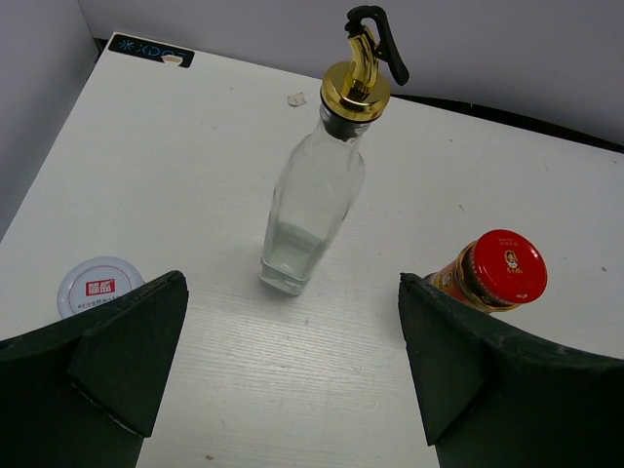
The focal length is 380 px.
How far does the spot at pixel (337, 91) lie from the point of view of this shot?
1: 18.7 centimeters
2: 27.6 centimeters

1: 18.7 centimeters

the depth at the spot at pixel (41, 331)?
1: 14.3 centimeters
2: 8.8 centimeters
3: 23.2 centimeters

2: 8.8 centimeters

Report the depth value at the spot at pixel (516, 176).
1: 54.2 centimeters
2: 218.0 centimeters
3: 108.7 centimeters

1: 54.2 centimeters

Could you estimate how far the spot at pixel (328, 197) is from the camera?
1: 12.6 centimeters
2: 25.3 centimeters

2: 25.3 centimeters

For the spot at pixel (439, 278) and the spot at pixel (235, 40), which is farther from the camera?
1: the spot at pixel (439, 278)
2: the spot at pixel (235, 40)

2: the spot at pixel (235, 40)

Measure the spot at pixel (268, 185) to the spot at pixel (516, 176), straight line.
1: 35.5 centimeters
2: 17.5 centimeters
3: 24.9 centimeters
4: 50.5 centimeters

1: 35.5 centimeters

